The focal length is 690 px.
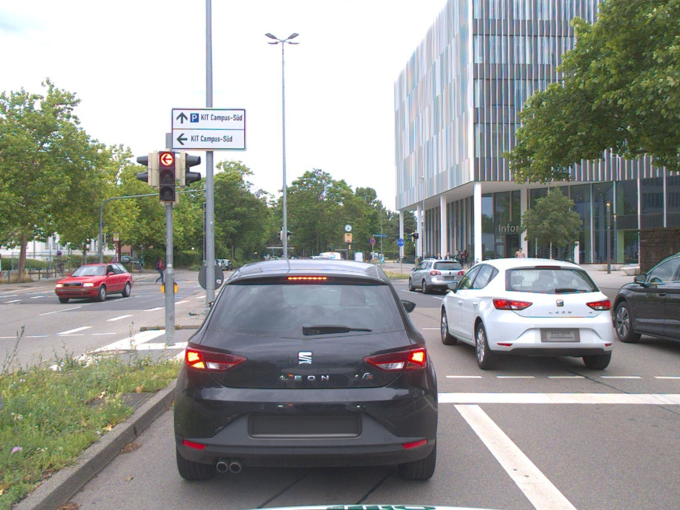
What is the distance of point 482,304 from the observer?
374 inches

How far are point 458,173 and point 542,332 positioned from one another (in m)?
63.7

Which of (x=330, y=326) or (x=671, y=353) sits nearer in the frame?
(x=330, y=326)

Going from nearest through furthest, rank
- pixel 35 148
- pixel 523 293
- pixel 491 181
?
pixel 523 293 → pixel 35 148 → pixel 491 181

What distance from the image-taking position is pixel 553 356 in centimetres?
813

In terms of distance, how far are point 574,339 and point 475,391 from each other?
144cm

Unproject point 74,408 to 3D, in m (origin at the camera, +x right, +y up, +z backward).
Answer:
(-2.24, -1.24, -5.81)

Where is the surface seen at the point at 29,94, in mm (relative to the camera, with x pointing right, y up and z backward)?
(-21226, 10459, -47062)

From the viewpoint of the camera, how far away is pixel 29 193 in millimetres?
43282

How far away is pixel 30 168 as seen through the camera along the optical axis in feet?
157

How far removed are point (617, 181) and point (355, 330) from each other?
70.8 m

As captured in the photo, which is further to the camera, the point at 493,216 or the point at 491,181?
the point at 493,216

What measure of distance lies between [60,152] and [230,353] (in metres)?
42.7

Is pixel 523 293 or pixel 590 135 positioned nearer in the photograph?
pixel 523 293

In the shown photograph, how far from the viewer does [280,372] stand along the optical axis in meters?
4.03

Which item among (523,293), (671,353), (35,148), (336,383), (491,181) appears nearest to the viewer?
(336,383)

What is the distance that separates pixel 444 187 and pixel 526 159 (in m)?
51.5

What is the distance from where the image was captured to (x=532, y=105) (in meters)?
22.2

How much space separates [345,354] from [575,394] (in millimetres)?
4337

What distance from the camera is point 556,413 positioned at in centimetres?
661

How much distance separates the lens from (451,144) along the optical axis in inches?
2885

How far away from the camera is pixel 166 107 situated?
15.9 meters

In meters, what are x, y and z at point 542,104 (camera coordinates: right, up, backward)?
(6.34, 4.48, -21.41)
